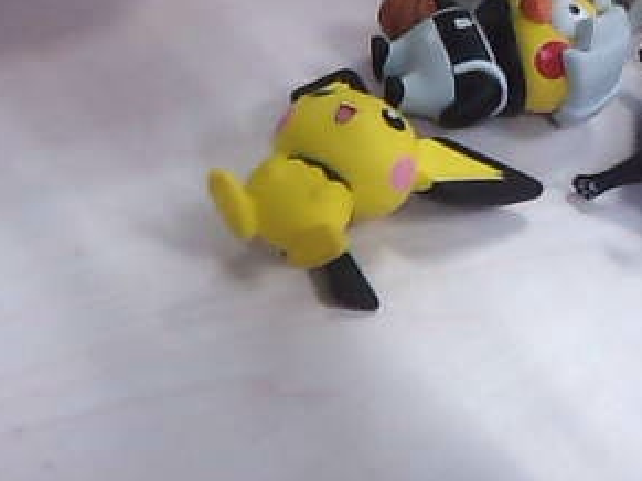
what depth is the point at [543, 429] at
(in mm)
about 203 mm

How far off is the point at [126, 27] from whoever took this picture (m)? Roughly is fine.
about 0.27 m

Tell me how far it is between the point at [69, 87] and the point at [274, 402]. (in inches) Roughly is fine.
about 4 in

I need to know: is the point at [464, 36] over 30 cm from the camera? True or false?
false

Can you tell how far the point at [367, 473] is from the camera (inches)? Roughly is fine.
about 8 in

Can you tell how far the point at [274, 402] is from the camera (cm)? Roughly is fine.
about 20 cm

